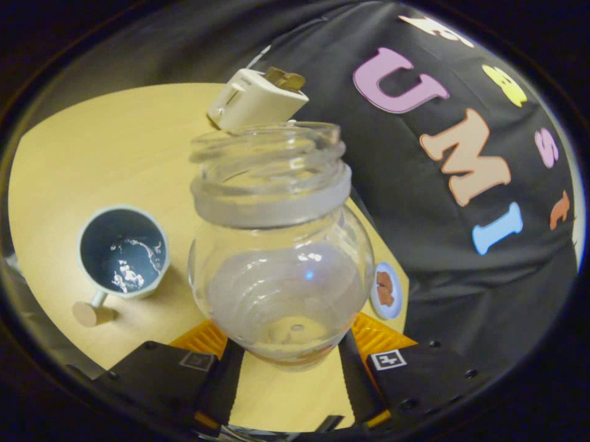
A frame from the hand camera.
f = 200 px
* **estimated depth of the spot at column 372, row 333:** 9.2 centimeters
* **estimated depth of the spot at column 448, row 322:** 63.9 centimeters
* **the spot at column 464, row 210 distance from viewpoint:** 58.0 centimeters
* **the spot at column 426, row 292 rearward offset from the spot at column 334, row 361:** 49.1 centimeters
* **camera depth of the spot at column 214, row 328:** 9.8 centimeters
